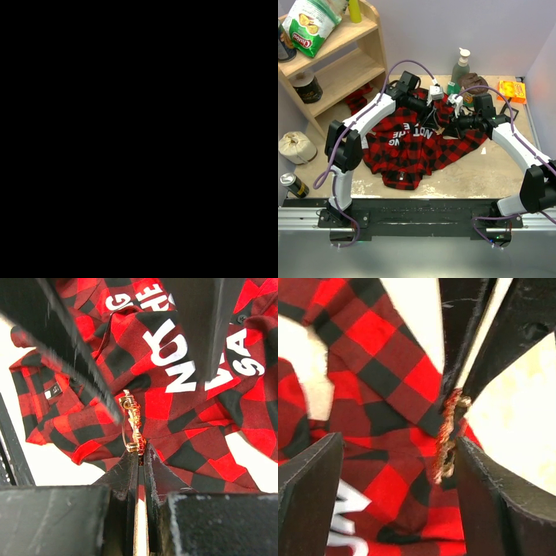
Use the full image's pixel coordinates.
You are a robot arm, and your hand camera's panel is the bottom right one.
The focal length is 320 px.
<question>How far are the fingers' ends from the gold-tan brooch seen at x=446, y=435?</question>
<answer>My estimate: 2.3 cm.</answer>
